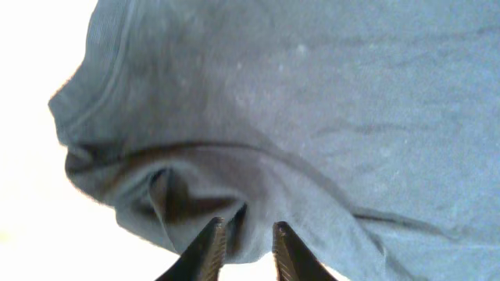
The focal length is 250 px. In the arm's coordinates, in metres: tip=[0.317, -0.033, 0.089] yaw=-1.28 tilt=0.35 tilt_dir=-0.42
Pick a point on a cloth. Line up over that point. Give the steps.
Cloth: pixel (258, 112)
Going straight down, the gripper lands at: (220, 163)
Error right in the picture ≈ 0.028 m
Error up in the picture ≈ 0.035 m
Picture right, in the arm's axes = (cos(yaw), sin(yaw)) = (cos(-1.28), sin(-1.28)) = (0.287, -0.958)
Picture up, in the arm's axes = (-sin(yaw), cos(yaw)) = (0.958, 0.287)
Move = error right * picture right + error up * picture up = 0.028 * (0.287, -0.958) + 0.035 * (0.958, 0.287) = (0.042, -0.017) m
Target = tip + move = (0.317, -0.033) + (0.042, -0.017) = (0.359, -0.050) m
Length of the move = sqrt(0.042^2 + (-0.017)^2) = 0.045 m
Lined up before moving (within 0.02 m)? 0.045 >= 0.02, so no
